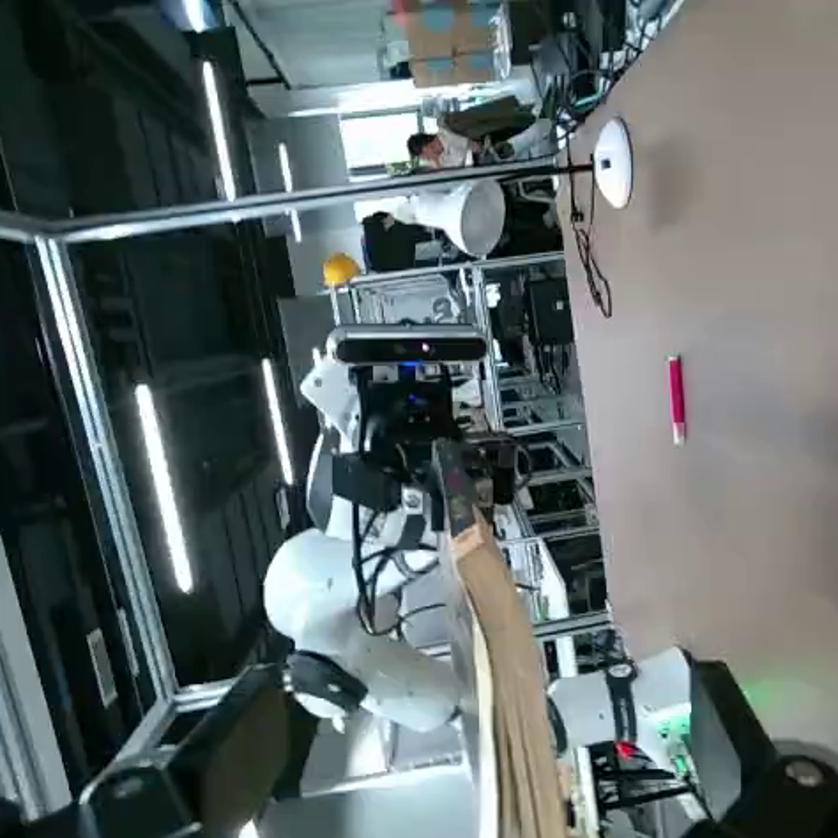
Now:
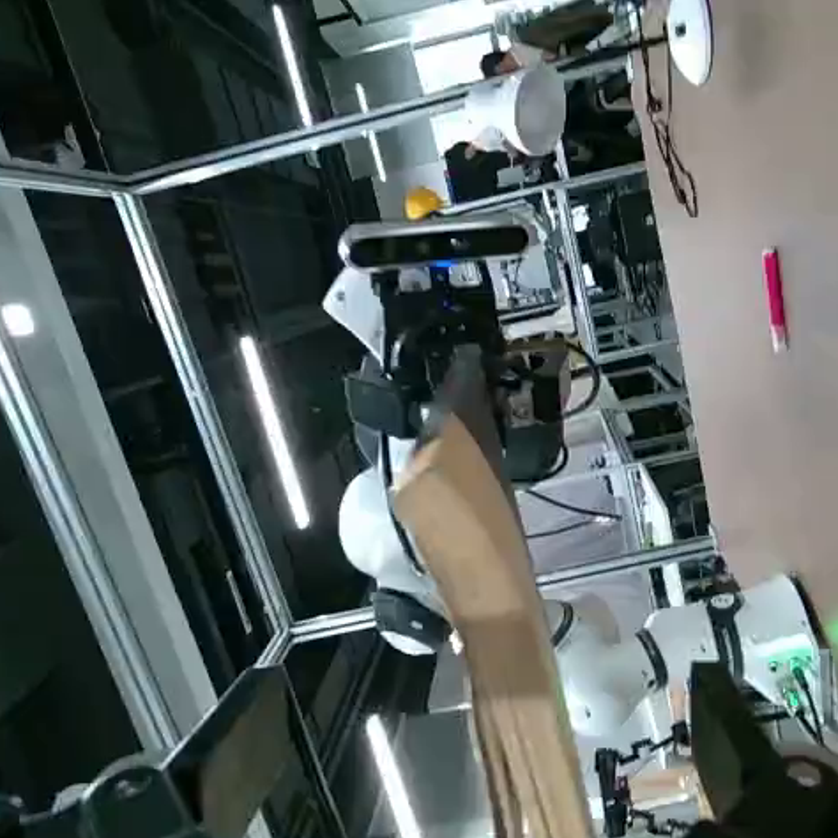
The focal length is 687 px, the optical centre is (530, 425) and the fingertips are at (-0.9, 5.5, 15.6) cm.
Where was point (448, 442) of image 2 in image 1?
[481, 527]
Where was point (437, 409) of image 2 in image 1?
[458, 499]
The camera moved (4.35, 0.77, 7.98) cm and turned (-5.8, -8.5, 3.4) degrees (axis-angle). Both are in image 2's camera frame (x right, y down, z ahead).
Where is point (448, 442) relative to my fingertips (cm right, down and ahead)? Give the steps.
Same point in image 1: (481, 527)
Lens distortion: small
With the camera's turn undone = (481, 527) rotated by (5.8, 8.5, -3.4) degrees = (587, 456)
Disparity in x = 587 - 448 = 139 px
Pixels from centre = 587 - 530 = 57 px
Depth = (focal length · move right - pixels from centre · move ahead) / disparity = (687 · 4.35 - 57 · 7.98) / 139 = (2988.45 - 454.86) / 139 = 2533.59 / 139 = 18.2 cm
Right of the camera = (x - centre x) · depth / focal length = (448 - 530) · 18.2 / 687 = -2.2 cm
Down from the camera = (y - centre y) · depth / focal length = (442 - 425) · 18.2 / 687 = 0.5 cm
From the fingertips = (right, down, depth) - fingertips = (-2.2, 0.5, 18.2) - (-0.9, 5.5, 15.6) = (-1.3, -5.0, 2.6) cm
Between the fingers? no
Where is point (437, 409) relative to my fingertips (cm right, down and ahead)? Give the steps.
Same point in image 1: (458, 499)
Lens distortion: small
With the camera's turn undone = (458, 499) rotated by (5.8, 8.5, -3.4) degrees = (563, 430)
Disparity in x = 563 - 437 = 126 px
Pixels from centre = 563 - 530 = 33 px
Depth = (focal length · move right - pixels from centre · move ahead) / disparity = (687 · 4.35 - 33 · 7.98) / 126 = (2988.45 - 263.34) / 126 = 2725.11 / 126 = 21.6 cm
Right of the camera = (x - centre x) · depth / focal length = (437 - 530) · 21.6 / 687 = -2.9 cm
Down from the camera = (y - centre y) · depth / focal length = (409 - 425) · 21.6 / 687 = -0.5 cm
From the fingertips = (right, down, depth) - fingertips = (-2.9, -0.5, 21.6) - (-0.9, 5.5, 15.6) = (-2.0, -6.0, 6.0) cm
Between the fingers? no
